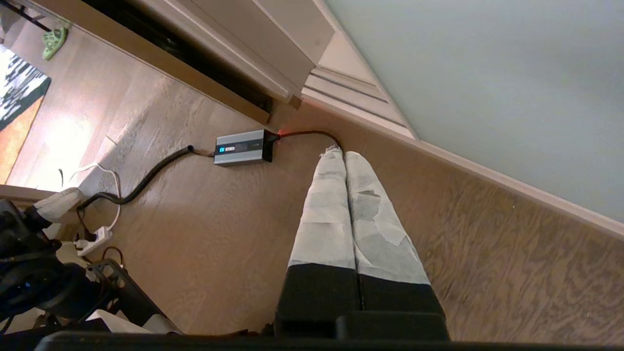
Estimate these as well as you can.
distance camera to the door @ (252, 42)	30 in
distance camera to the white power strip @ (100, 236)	56 in
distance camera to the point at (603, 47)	9 in
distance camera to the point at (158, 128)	56 in
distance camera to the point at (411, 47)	14 in
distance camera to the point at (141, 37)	29 in
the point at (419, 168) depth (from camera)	32 in
